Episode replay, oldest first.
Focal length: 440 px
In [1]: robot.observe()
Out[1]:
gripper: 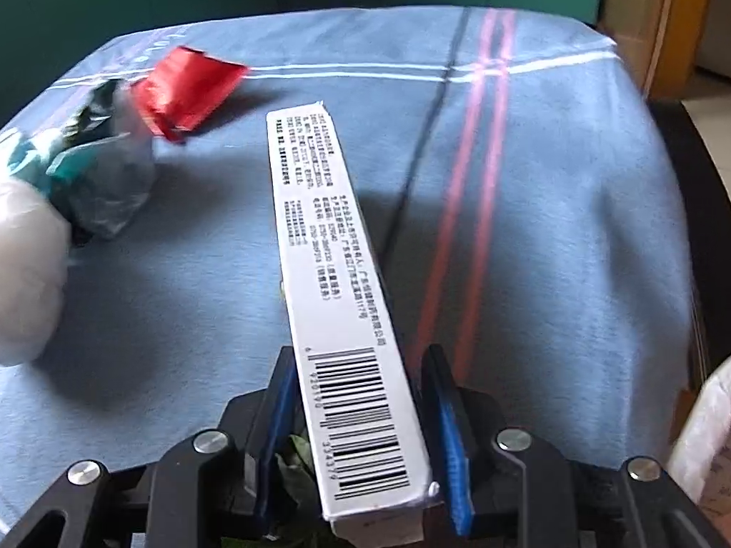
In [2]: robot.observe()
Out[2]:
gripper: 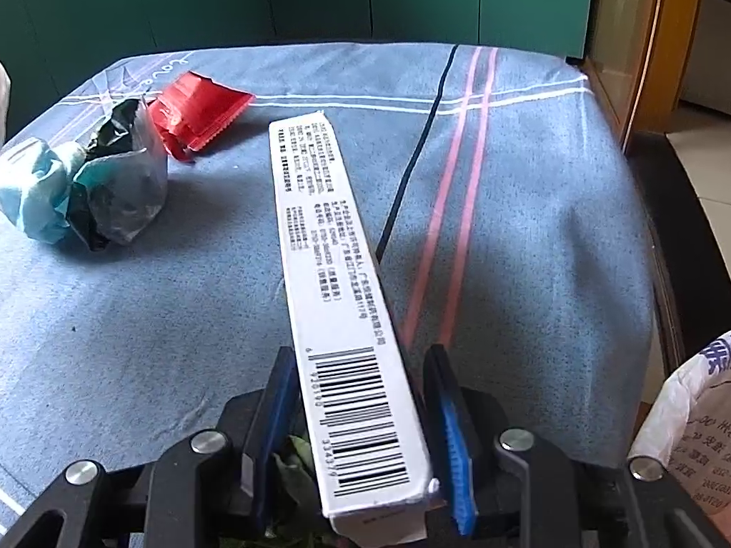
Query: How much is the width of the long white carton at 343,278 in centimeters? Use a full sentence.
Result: The physical width of the long white carton at 343,278 comes out to 2.3 centimeters.
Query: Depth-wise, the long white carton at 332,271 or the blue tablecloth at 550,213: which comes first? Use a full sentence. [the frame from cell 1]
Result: Comparing how far the long white carton at 332,271 and the blue tablecloth at 550,213 are from the camera, the nearer is the long white carton.
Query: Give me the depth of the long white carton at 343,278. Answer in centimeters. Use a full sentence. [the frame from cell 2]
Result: Along the camera's viewing axis, the long white carton at 343,278 is 10.9 centimeters out.
